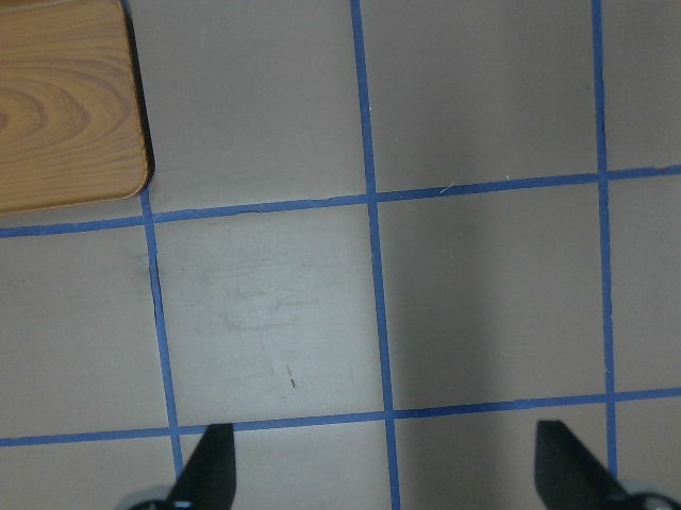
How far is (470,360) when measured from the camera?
537mm

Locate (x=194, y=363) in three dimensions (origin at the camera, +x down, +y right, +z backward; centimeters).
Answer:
(12.2, -16.7, -54.6)

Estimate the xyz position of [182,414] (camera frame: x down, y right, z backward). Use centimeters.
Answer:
(18.1, -18.3, -55.2)

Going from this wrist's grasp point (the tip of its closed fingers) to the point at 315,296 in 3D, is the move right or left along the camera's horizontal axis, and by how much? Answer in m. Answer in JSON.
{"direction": "left", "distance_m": 0.044}

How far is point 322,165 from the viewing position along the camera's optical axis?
52.0cm

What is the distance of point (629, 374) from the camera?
533 millimetres

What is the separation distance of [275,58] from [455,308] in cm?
32.6

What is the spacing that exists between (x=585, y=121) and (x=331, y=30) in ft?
0.915

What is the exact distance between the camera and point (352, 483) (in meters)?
0.555

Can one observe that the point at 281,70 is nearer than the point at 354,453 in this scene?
Yes

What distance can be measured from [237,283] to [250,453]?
194 millimetres

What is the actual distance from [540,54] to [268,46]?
0.915ft

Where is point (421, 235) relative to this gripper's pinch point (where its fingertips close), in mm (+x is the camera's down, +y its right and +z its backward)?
(-79, 70, -364)

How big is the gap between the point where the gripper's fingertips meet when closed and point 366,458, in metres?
0.426

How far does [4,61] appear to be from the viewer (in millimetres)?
517

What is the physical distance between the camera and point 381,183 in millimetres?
520

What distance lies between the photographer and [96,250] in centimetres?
53.6

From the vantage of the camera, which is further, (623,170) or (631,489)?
(631,489)

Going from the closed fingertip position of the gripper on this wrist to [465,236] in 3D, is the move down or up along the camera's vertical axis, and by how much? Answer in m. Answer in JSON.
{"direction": "up", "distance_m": 0.077}

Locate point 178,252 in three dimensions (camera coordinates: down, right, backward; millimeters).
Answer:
(-2, -181, -534)

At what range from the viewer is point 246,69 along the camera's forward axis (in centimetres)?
51.3

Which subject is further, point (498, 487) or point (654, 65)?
point (498, 487)

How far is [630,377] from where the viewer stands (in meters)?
0.533

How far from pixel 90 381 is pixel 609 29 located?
0.670 m

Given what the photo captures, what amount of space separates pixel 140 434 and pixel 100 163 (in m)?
0.304
